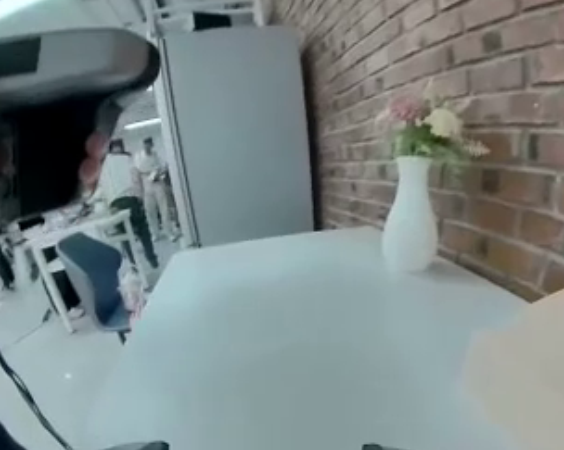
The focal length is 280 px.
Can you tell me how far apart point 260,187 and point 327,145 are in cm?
33.0

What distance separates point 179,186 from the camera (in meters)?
1.095

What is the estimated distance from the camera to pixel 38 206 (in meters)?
0.141

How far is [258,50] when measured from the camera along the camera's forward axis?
1.106m

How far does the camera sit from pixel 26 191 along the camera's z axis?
0.446ft

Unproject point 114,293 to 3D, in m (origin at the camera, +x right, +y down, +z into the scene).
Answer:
(-0.657, 0.240, 0.961)

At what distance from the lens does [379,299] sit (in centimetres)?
41.3

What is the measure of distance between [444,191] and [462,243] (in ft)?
0.395

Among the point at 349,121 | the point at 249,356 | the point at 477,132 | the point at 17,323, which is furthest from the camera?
the point at 17,323

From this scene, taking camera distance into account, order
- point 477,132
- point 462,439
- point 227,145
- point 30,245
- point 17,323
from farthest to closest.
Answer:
point 17,323 > point 30,245 > point 227,145 > point 477,132 > point 462,439

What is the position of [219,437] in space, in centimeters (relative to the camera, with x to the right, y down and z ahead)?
(-4.8, 16.4, 17.3)

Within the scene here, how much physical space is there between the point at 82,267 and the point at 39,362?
32.38 inches

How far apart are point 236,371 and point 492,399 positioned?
0.256 m

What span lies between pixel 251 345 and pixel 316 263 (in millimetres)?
313

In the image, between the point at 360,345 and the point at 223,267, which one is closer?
the point at 360,345

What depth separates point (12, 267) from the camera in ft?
6.467

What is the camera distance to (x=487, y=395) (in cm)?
20.2

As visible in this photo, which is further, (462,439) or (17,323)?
(17,323)

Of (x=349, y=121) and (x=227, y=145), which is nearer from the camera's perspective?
(x=349, y=121)

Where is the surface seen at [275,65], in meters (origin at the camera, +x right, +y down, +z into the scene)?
(-0.018, -0.651, 1.136)

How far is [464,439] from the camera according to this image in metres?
0.159

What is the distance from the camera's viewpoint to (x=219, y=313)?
1.263 feet

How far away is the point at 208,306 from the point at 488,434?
1.261ft
